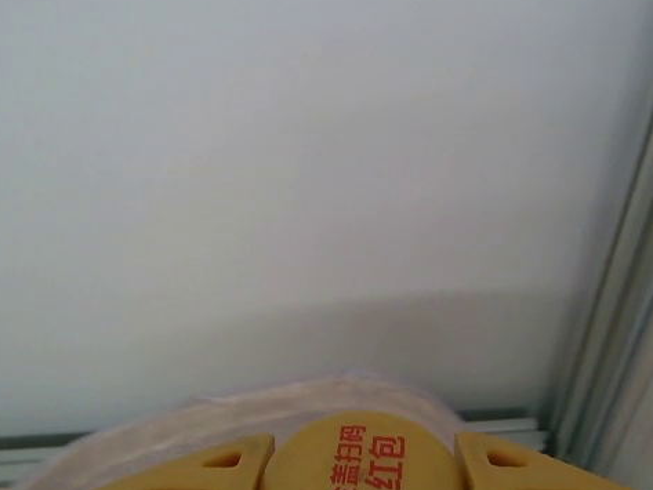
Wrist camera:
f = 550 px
### Give me the range from the camera to the point at 598,193. Answer in cm. Number only.
48.1

### Is the point at 271,175 more remote from the camera than the point at 547,58? Write 1 for yes and 0 for no.
1

### Can you see whether the point at 58,260 or the point at 417,441 is farther from the camera?
point at 58,260

### Estimate the camera's range to the point at 619,359. Answer in cm. Number only.
48.7

